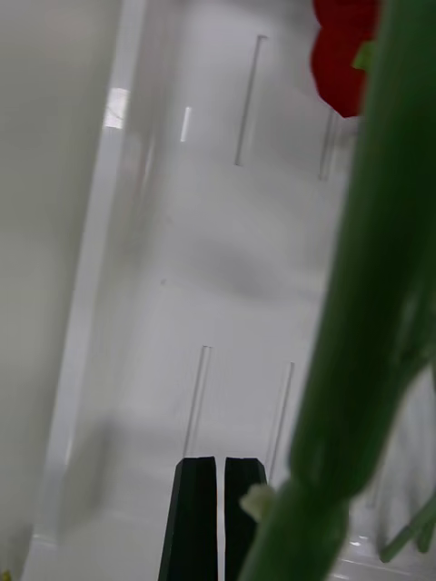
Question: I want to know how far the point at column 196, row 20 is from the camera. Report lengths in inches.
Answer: 7.8

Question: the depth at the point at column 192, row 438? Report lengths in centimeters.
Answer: 20.7

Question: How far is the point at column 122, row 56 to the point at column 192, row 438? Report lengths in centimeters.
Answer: 21.1

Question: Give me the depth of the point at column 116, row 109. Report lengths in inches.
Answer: 7.2

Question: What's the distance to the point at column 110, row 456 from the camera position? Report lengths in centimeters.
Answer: 20.8

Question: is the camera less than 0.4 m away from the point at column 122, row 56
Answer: Yes

